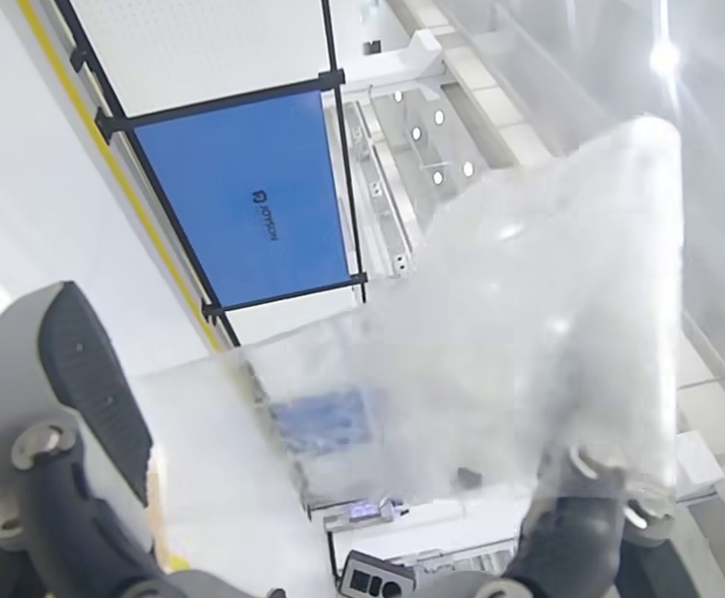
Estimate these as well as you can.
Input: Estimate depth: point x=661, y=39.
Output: 4.45 metres
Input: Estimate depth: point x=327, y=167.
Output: 2.54 metres
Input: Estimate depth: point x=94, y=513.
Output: 0.07 metres
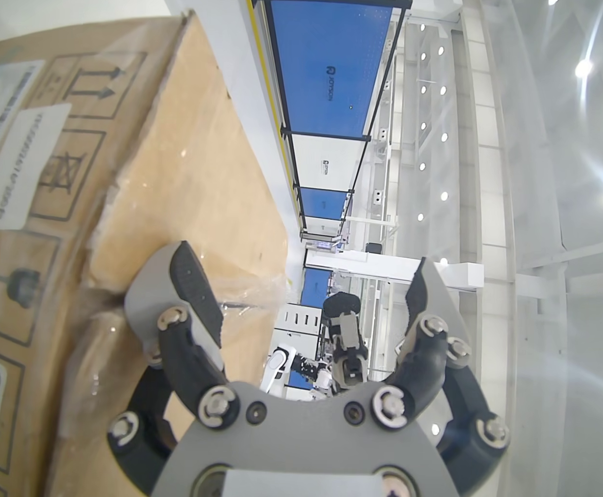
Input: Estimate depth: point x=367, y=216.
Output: 6.22 metres
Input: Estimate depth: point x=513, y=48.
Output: 3.89 metres
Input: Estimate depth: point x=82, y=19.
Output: 0.17 metres
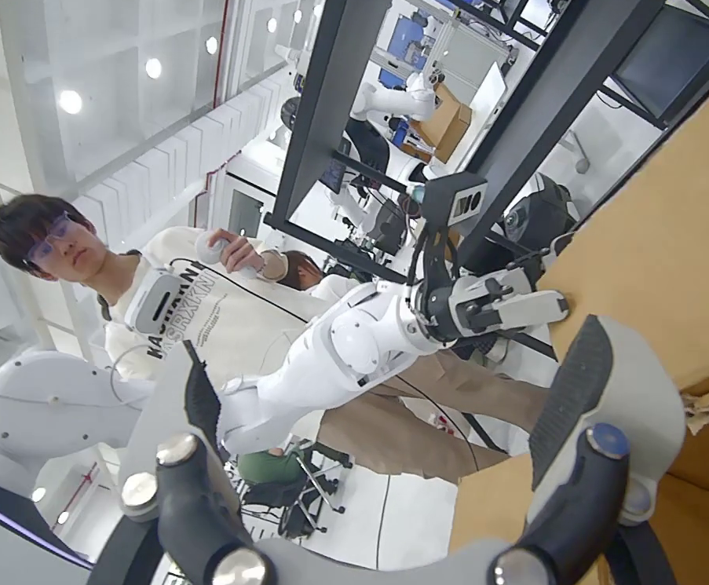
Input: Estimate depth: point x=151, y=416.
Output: 0.10 metres
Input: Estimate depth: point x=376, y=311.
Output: 0.41 metres
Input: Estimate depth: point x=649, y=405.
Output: 0.07 metres
